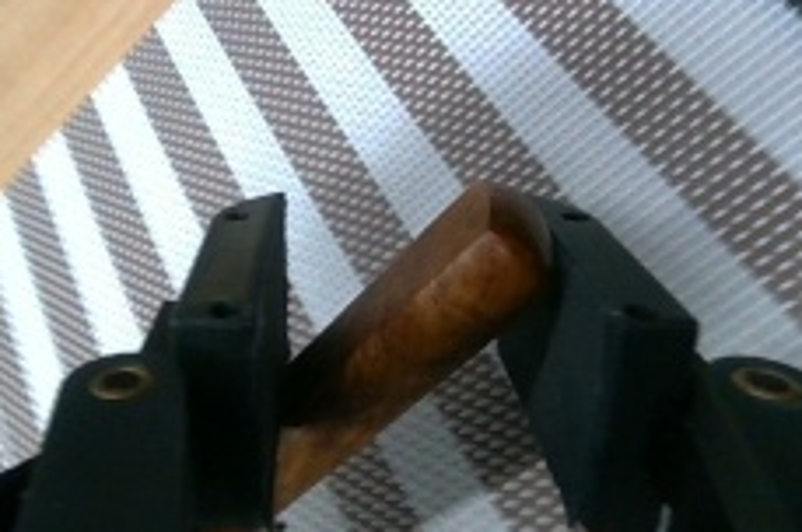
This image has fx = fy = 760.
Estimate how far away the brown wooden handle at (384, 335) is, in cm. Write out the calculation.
Physical size ~ 1.3 cm
Endpoints: (355, 305), (432, 386)
Apparent size = sqrt((432 - 355)**2 + (386 - 305)**2) = 112 px
Distance from the camera = focal length * physical size / apparent size = 760 * 1.3 / 112 = 8.8 cm
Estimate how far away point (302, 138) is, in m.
0.139
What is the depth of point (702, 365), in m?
0.068
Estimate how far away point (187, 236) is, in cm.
15.0
